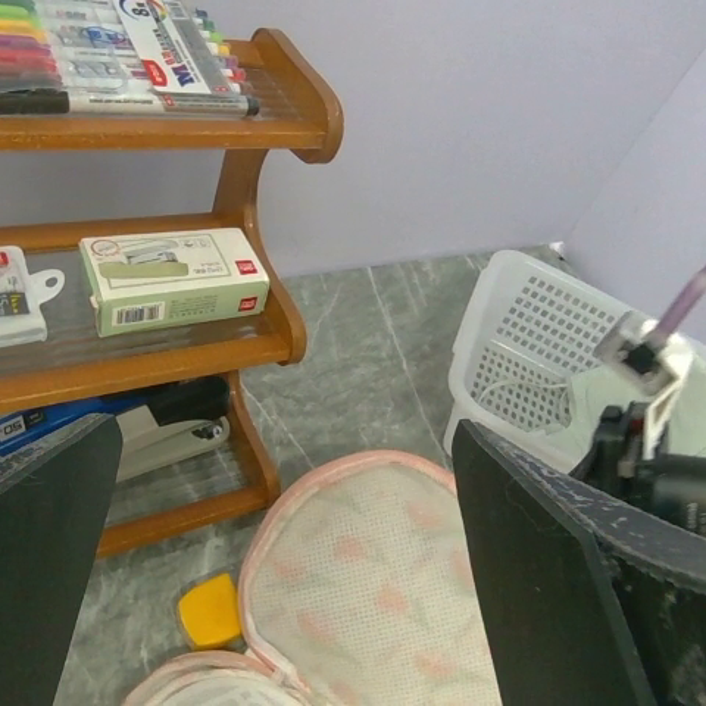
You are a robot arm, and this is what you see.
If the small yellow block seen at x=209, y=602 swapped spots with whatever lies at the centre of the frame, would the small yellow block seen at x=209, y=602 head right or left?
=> right
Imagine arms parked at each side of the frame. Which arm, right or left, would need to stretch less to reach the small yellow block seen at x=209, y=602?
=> left
